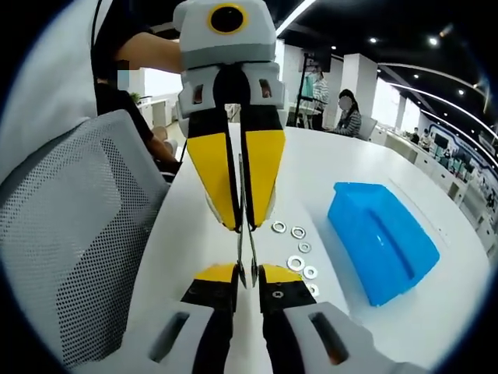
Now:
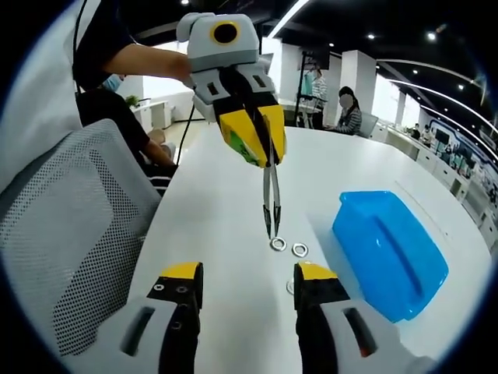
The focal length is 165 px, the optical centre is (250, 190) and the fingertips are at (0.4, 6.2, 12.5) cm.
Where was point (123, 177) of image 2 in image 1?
[134, 166]
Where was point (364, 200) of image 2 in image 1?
[358, 191]
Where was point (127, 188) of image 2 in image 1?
[138, 177]
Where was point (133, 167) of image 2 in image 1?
[145, 156]
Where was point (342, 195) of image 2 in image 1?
[336, 184]
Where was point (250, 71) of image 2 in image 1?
[259, 71]
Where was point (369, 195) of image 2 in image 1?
[363, 187]
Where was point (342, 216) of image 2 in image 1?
[337, 204]
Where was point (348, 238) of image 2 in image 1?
[343, 224]
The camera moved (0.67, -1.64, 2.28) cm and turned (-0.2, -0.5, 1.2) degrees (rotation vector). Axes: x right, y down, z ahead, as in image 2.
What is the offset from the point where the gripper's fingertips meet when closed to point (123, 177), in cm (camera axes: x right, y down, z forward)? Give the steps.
Match in image 1: (134, 166)
Lens distortion: too large to triangulate
Depth ≈ 18.3 cm
Right of the camera ≈ -18.0 cm
Down from the camera ≈ -1.9 cm
Offset = (right, down, depth) - fingertips = (-18.0, -1.9, 18.3) - (0.4, 6.2, 12.5) = (-18.4, -8.1, 5.8) cm
Between the fingers? no
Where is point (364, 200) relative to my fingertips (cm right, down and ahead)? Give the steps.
Match in image 1: (358, 191)
Lens distortion: too large to triangulate
Depth ≈ 18.6 cm
Right of the camera ≈ 15.7 cm
Down from the camera ≈ 1.4 cm
Offset = (right, down, depth) - fingertips = (15.7, 1.4, 18.6) - (0.4, 6.2, 12.5) = (15.3, -4.8, 6.1) cm
Between the fingers? no
